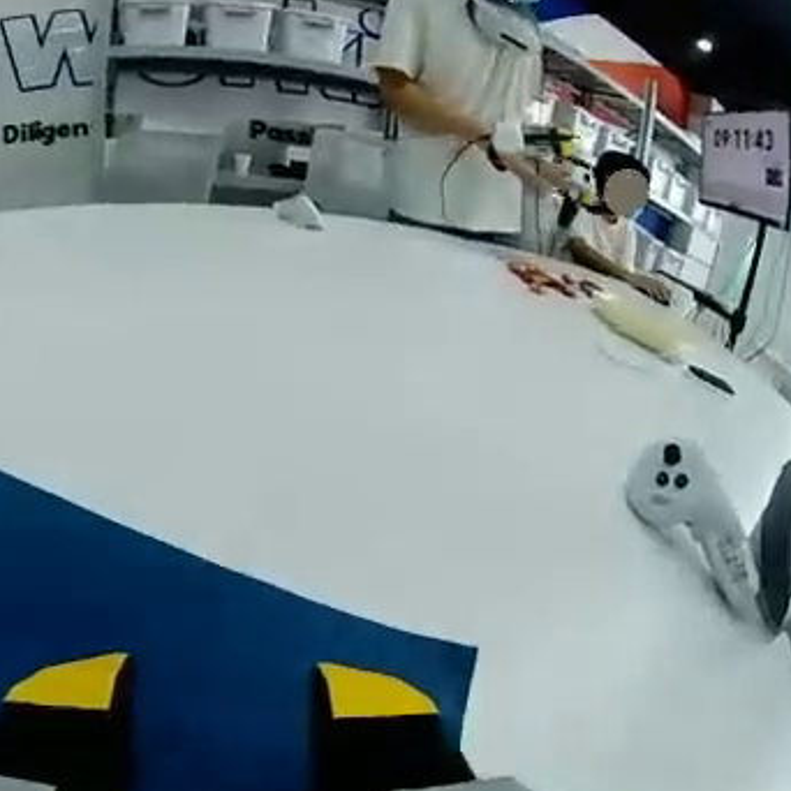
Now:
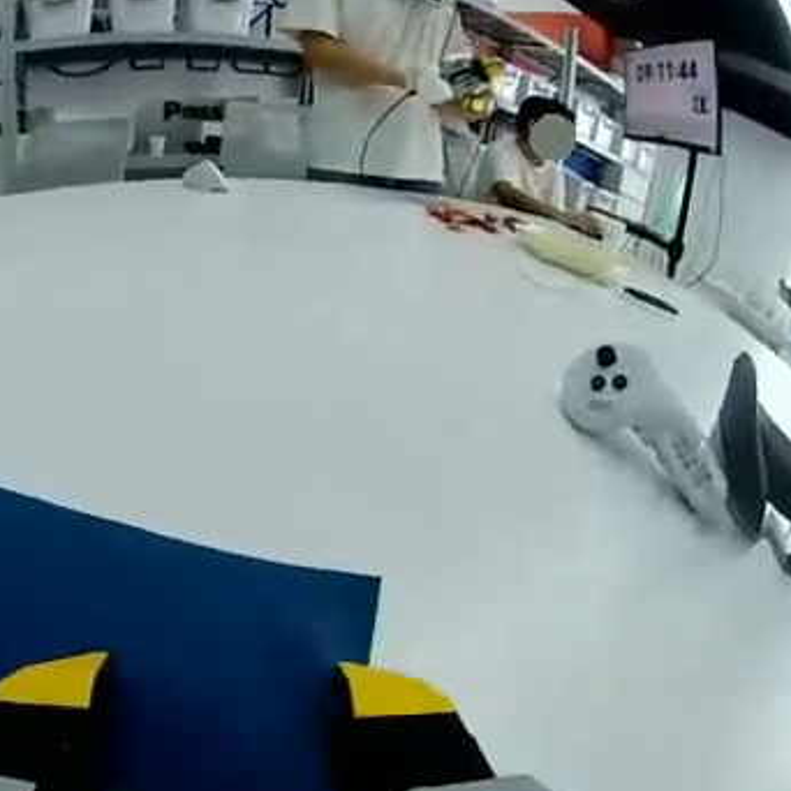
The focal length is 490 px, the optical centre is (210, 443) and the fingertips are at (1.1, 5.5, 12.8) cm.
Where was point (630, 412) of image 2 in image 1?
[686, 509]
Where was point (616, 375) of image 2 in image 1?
[679, 474]
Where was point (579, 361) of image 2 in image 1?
[647, 455]
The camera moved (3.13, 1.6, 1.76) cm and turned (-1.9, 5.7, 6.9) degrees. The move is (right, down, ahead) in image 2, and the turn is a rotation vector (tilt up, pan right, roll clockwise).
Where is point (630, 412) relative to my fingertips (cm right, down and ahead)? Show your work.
Match in image 1: (686, 509)
Lens distortion: too large to triangulate
Depth ≈ 19.8 cm
Right of the camera ≈ 23.4 cm
Down from the camera ≈ -1.7 cm
From the fingertips = (right, down, depth) − fingertips = (23.4, -1.7, 19.8) − (1.1, 5.5, 12.8) = (22.3, -7.2, 7.0) cm
Between the fingers? no
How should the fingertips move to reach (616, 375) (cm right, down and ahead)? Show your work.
Match in image 1: (679, 474)
Lens distortion: too large to triangulate
Depth ≈ 20.8 cm
Right of the camera ≈ 23.3 cm
Down from the camera ≈ -3.9 cm
From the fingertips = (right, down, depth) − fingertips = (23.3, -3.9, 20.8) − (1.1, 5.5, 12.8) = (22.2, -9.4, 8.0) cm
Between the fingers? no
